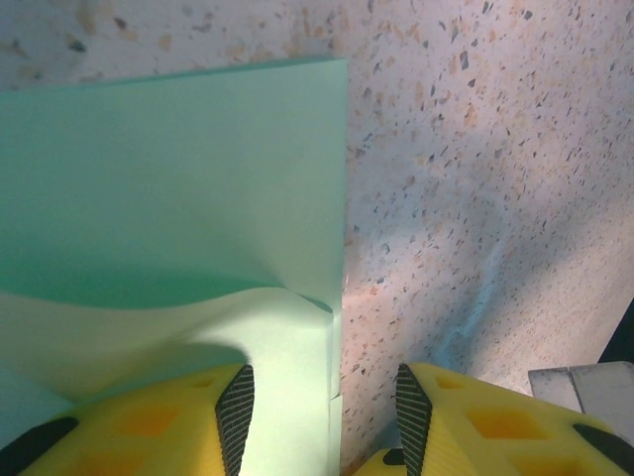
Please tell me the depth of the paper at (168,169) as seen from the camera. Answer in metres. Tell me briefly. 0.062 metres.
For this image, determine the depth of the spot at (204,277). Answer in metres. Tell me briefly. Approximately 0.074 metres.
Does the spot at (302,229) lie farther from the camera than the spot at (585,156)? No
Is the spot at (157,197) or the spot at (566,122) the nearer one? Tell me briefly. The spot at (157,197).
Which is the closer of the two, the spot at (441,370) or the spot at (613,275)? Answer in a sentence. The spot at (441,370) sits closer.
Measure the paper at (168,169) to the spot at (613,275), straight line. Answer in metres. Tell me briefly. About 0.395 metres.
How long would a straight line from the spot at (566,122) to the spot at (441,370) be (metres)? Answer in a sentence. They're about 0.121 metres apart.
